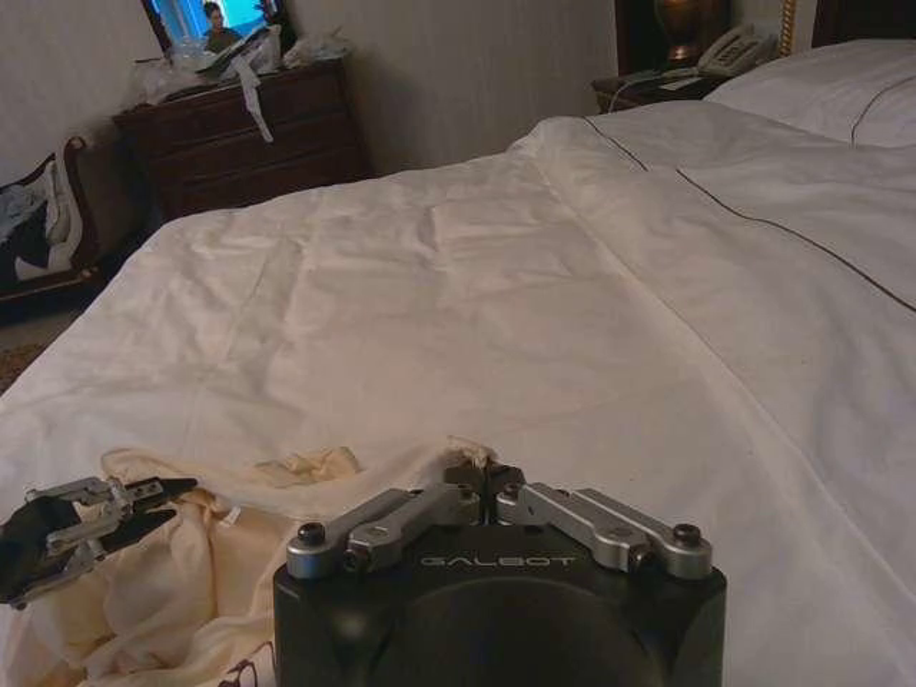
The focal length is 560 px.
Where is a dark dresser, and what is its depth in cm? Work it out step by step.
Pixel: (205, 156)
Edges: (142, 165), (353, 118)
Size in the image = sqrt((353 - 142)^2 + (165 - 118)^2) = 216 px
Real size: about 112.3 cm
Distance from the camera = focal length * real size / size in the image = 560 * 112.3 / 216 = 291.1 cm
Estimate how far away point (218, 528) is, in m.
0.424
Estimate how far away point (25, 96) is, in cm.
309.7
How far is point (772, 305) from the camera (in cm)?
59.2
